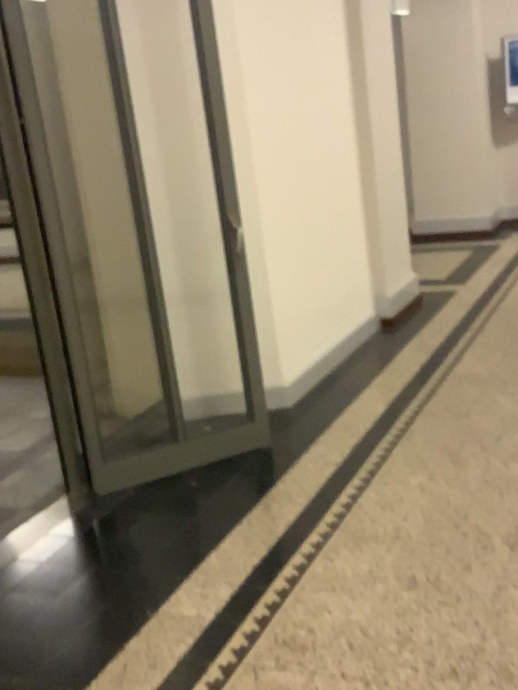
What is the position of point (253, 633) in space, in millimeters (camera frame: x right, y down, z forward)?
(-18, 852, 2702)

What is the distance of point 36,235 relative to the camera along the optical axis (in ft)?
12.1

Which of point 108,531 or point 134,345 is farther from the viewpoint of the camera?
point 134,345

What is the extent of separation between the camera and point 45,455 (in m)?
4.49

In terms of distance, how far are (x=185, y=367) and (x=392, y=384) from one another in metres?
1.06

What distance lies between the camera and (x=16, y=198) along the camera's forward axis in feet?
11.9

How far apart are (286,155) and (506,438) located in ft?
6.23

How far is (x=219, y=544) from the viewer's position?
327cm

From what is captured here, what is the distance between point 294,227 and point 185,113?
0.90 metres

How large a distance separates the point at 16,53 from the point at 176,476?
1833 millimetres

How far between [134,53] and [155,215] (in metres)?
0.76

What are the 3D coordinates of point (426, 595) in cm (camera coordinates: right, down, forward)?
(51, 76, 277)

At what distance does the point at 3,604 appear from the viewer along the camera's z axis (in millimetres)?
3046

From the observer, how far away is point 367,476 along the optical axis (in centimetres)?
367

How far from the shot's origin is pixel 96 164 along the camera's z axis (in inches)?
175

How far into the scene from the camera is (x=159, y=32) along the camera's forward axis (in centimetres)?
423

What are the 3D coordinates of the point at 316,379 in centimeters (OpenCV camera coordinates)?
(31, 19, 492)

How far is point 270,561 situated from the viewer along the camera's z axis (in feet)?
10.2

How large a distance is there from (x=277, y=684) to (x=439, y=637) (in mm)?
473
